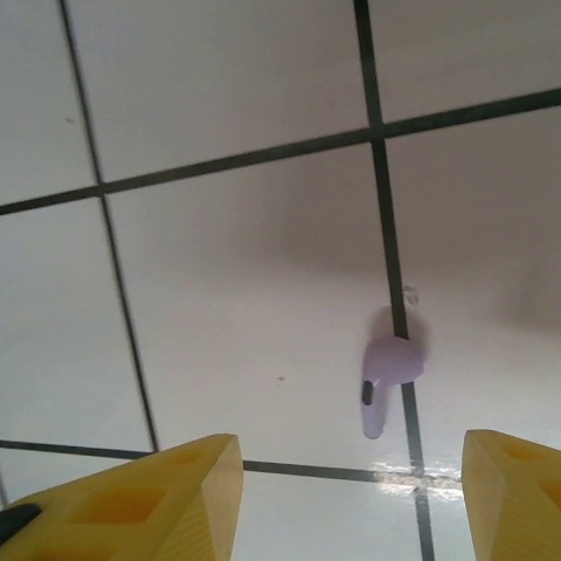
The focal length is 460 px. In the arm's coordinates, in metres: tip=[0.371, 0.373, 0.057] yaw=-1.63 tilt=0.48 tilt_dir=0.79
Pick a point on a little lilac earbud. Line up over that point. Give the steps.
Little lilac earbud: pixel (386, 372)
Where the gripper would land: (402, 385)
Offset right in the picture ≈ -0.005 m
Offset up in the picture ≈ 0.005 m
Picture right, in the arm's axes = (cos(yaw), sin(yaw)) = (cos(-1.63), sin(-1.63)) = (-0.059, -0.998)
Picture up, in the arm's axes = (-sin(yaw), cos(yaw)) = (0.998, -0.059)
Move = offset right · picture right + offset up · picture up = -0.005 · (-0.059, -0.998) + 0.005 · (0.998, -0.059) = (0.005, 0.005) m
New position = tip + move = (0.371, 0.373) + (0.005, 0.005) = (0.376, 0.378) m
Distance to move = √(0.005² + 0.005²) = 0.007 m
Lined up already (within 0.02 m)? 0.007 < 0.02, so yes
